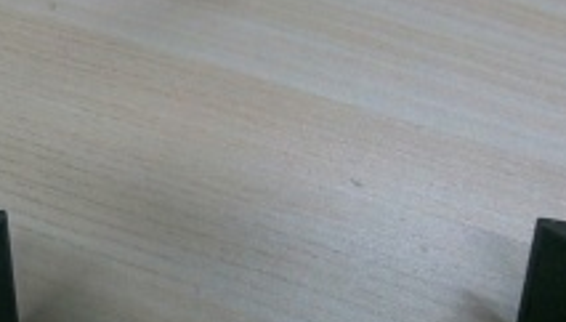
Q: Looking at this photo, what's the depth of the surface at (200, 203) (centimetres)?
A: 14.9
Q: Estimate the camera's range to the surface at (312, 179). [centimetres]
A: 15.6
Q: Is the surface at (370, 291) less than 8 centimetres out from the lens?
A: Nope.
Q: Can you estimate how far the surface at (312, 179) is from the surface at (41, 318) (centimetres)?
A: 7.7
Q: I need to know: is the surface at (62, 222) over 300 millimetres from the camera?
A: Nope.
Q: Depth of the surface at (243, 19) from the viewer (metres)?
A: 0.186
